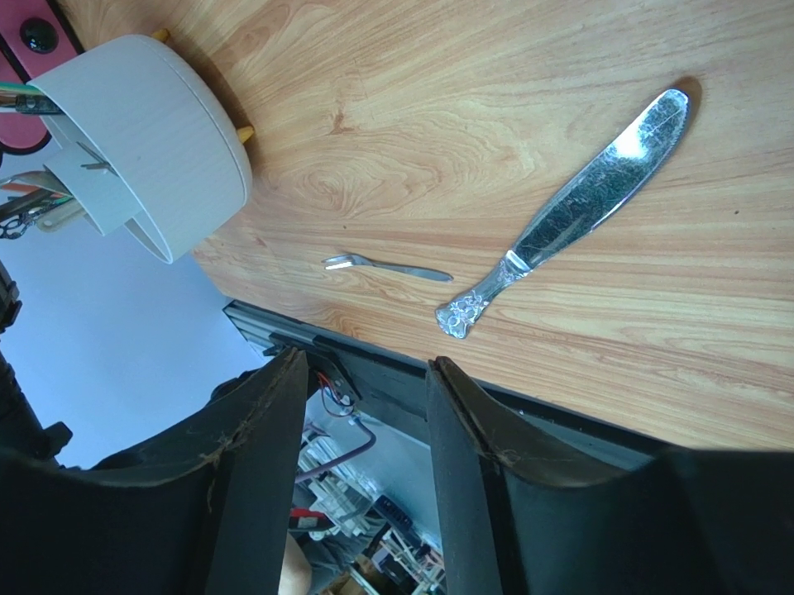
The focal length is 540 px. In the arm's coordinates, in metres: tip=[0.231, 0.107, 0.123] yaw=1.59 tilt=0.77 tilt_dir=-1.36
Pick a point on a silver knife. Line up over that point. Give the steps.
Silver knife: at (614, 176)
Where the gripper would land: (582, 149)
Offset right in the picture ~ 0.015 m
Offset up in the picture ~ 0.000 m
Picture right, in the arm's axes = (cos(yaw), sin(yaw)) = (cos(1.59), sin(1.59)) = (-0.019, 1.000)
Picture up, in the arm's axes = (-sin(yaw), cos(yaw)) = (-1.000, -0.019)
Move = offset right * picture right + offset up * picture up = 0.015 * (-0.019, 1.000) + 0.000 * (-1.000, -0.019) = (0.000, 0.015) m
Goal = tip + move = (0.231, 0.107) + (0.000, 0.015) = (0.231, 0.122) m
Length of the move = sqrt(0.000**2 + 0.015**2) = 0.015 m
Lined up before moving (within 0.02 m)? 0.015 < 0.02, so yes
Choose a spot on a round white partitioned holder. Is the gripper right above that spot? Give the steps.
Round white partitioned holder: at (143, 118)
Where the gripper would land: (582, 149)
Offset right in the picture ~ -0.236 m
Offset up in the picture ~ -0.078 m (measured parallel to the ground, though from here the point appears above the landing spot)
Picture right, in the arm's axes = (cos(yaw), sin(yaw)) = (cos(1.59), sin(1.59)) = (-0.019, 1.000)
Picture up, in the arm's axes = (-sin(yaw), cos(yaw)) = (-1.000, -0.019)
Move = offset right * picture right + offset up * picture up = -0.236 * (-0.019, 1.000) + (-0.078) * (-1.000, -0.019) = (0.082, -0.235) m
Goal = tip + move = (0.231, 0.107) + (0.082, -0.235) = (0.313, -0.128) m
Length of the move = sqrt(0.082**2 + (-0.235)**2) = 0.249 m
Lined up (within 0.02 m)? 0.249 >= 0.02, so no
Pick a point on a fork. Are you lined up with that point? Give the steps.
Fork: at (341, 261)
Where the gripper would land: (582, 149)
Offset right in the picture ~ -0.135 m
Offset up in the picture ~ -0.195 m
Picture right, in the arm's axes = (cos(yaw), sin(yaw)) = (cos(1.59), sin(1.59)) = (-0.019, 1.000)
Picture up, in the arm's axes = (-sin(yaw), cos(yaw)) = (-1.000, -0.019)
Move = offset right * picture right + offset up * picture up = -0.135 * (-0.019, 1.000) + (-0.195) * (-1.000, -0.019) = (0.198, -0.131) m
Goal = tip + move = (0.231, 0.107) + (0.198, -0.131) = (0.429, -0.024) m
Length of the move = sqrt(0.198**2 + (-0.131)**2) = 0.237 m
Lined up (within 0.02 m)? 0.237 >= 0.02, so no
